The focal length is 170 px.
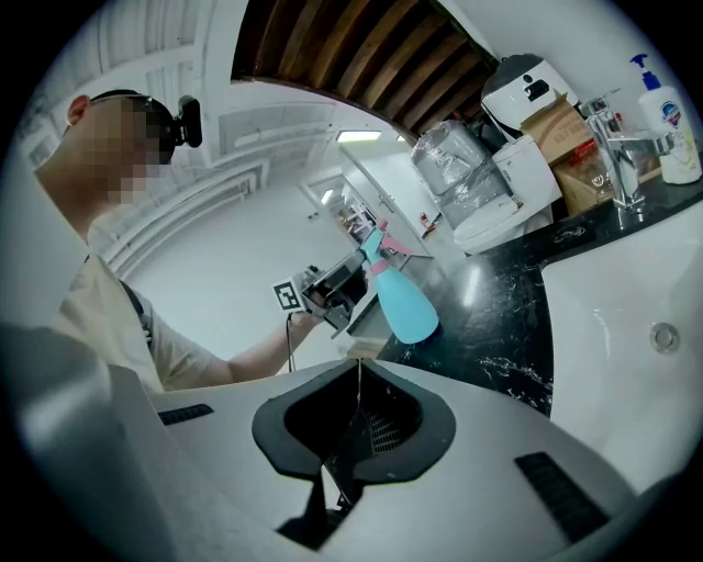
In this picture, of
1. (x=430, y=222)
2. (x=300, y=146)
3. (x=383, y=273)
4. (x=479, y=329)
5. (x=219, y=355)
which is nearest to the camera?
(x=479, y=329)

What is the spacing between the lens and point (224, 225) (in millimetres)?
1566

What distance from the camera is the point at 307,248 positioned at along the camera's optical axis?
200.6 cm

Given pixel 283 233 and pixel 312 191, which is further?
pixel 312 191

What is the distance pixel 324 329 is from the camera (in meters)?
1.845

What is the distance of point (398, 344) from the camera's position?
0.310 metres

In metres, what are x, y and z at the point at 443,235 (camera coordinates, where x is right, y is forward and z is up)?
(1.545, 2.809, 0.800)

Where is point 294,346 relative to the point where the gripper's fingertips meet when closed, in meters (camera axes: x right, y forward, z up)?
(-0.136, 0.234, -0.097)

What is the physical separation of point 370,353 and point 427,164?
1.713 metres

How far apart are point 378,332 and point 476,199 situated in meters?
1.429

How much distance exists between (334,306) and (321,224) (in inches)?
83.23

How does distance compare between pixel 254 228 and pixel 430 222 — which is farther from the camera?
pixel 430 222

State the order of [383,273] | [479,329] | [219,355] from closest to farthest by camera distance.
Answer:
[479,329] < [383,273] < [219,355]

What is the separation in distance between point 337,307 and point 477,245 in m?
0.898

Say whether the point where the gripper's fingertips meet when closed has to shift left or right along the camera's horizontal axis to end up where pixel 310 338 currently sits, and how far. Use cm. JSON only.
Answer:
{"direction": "left", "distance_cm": 53.5}

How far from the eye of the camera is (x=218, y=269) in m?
1.455

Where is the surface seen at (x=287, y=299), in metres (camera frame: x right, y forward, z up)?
(-0.133, 0.291, -0.038)

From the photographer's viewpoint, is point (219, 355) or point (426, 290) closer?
point (426, 290)

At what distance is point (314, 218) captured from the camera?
2.169 m

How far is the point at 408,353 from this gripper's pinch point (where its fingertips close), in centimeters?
20.2

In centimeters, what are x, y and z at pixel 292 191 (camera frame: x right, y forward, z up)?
(-94.1, 210.2, 124.1)

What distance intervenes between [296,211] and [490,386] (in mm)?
2397

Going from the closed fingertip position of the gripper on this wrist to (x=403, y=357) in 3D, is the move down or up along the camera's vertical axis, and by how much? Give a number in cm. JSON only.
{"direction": "down", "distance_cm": 8.4}

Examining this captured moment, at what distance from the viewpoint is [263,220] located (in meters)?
1.808

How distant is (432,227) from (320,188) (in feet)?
7.983

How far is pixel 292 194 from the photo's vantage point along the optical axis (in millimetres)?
2092

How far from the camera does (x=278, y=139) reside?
145.1 centimetres
